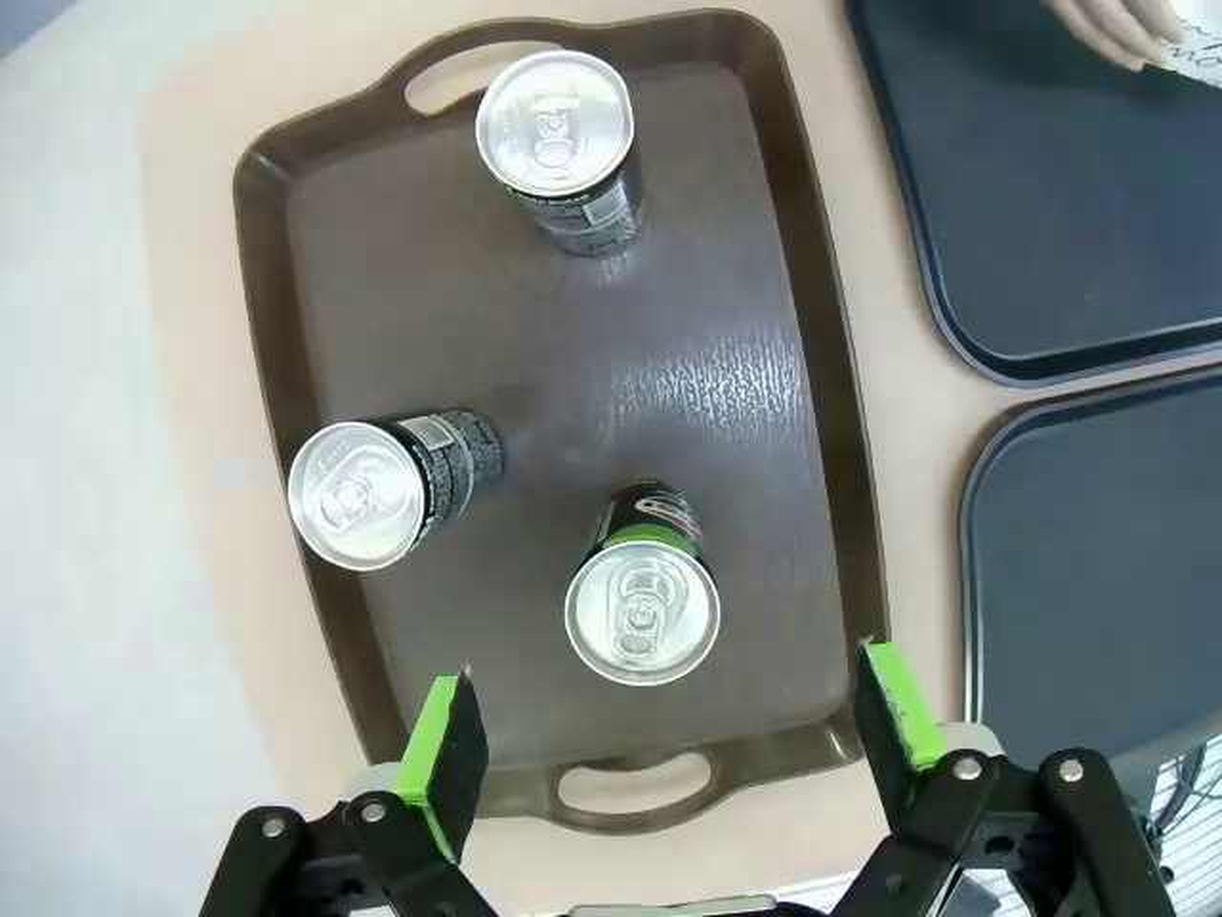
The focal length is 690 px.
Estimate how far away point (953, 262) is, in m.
0.311
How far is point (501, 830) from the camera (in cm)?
38.1
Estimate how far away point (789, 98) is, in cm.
28.7
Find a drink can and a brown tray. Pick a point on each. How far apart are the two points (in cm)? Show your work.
Drink can: at (642, 606), depth ≈ 22.4 cm
Brown tray: at (684, 362), depth ≈ 32.7 cm
Gap across the image ≈ 9.9 cm
Depth gap = 32.7 - 22.4 = 10.3 cm
Distance = sqrt(gap across the image^2 + depth gap^2) = sqrt(9.9^2 + 10.3^2) = 14.3 cm
